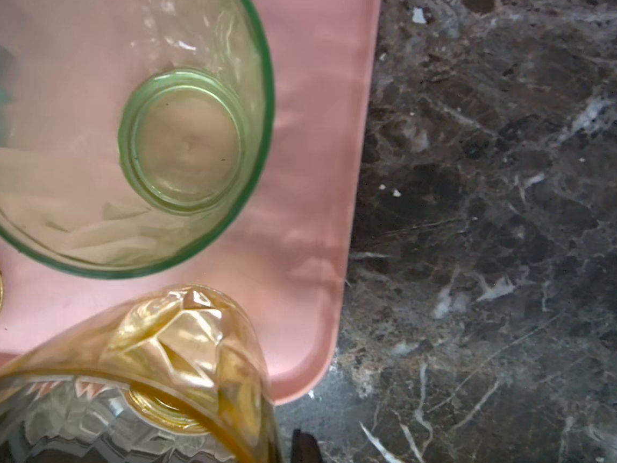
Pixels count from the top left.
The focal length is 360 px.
> The tray located at <310, 78> and the surface at <461, 442>: which one is nearer to the camera?
the tray located at <310, 78>
> How far from the camera would you say the surface at <511, 346> is?
204 millimeters
> what's the real distance the surface at <289, 120> to the tray located at <310, 78>
21 millimeters
> How far into the scene is the surface at <339, 258>, counting from the camera?
178 millimeters
> depth of the surface at <604, 88>
197 millimeters
> How far into the scene is the surface at <312, 348>, counting from the camera?
189 millimeters
> What is the distance between the camera and the surface at <397, 286>?
195 millimeters
> What's the spatial distance between the surface at <461, 442> and the surface at <312, 348>?
99 millimeters
